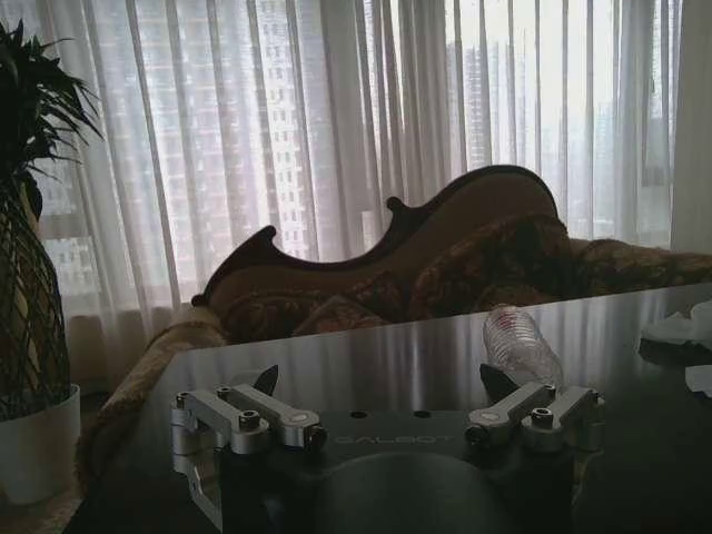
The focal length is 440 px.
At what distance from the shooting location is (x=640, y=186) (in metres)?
2.81

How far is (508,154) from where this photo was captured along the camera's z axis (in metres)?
2.61

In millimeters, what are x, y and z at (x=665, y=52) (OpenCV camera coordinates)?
(1929, -1366, 2700)

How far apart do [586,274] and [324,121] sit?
4.896 ft

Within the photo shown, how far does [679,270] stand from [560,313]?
941 mm

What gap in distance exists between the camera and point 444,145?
99.37 inches

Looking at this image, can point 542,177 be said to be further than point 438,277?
Yes

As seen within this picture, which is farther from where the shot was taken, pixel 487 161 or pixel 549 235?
pixel 487 161

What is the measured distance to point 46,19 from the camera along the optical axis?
2.02 meters

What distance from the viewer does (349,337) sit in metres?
0.65

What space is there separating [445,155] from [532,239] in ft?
3.22

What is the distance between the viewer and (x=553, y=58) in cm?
255.5

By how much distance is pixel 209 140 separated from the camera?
7.328ft

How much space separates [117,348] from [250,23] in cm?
182.3

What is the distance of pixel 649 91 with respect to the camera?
272.7 centimetres

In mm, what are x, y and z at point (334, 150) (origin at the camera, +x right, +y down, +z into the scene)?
(-119, -658, 2374)

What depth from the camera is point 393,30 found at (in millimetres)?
2360

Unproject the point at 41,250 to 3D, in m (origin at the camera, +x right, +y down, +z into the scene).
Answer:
(-1.131, -0.076, 1.564)

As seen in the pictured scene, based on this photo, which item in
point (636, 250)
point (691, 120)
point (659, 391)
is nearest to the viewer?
point (659, 391)

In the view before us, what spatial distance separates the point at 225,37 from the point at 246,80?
22.3cm

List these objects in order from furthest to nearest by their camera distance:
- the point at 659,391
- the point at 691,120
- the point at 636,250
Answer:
the point at 691,120, the point at 636,250, the point at 659,391

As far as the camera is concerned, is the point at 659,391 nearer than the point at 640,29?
Yes

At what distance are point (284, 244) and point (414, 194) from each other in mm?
793
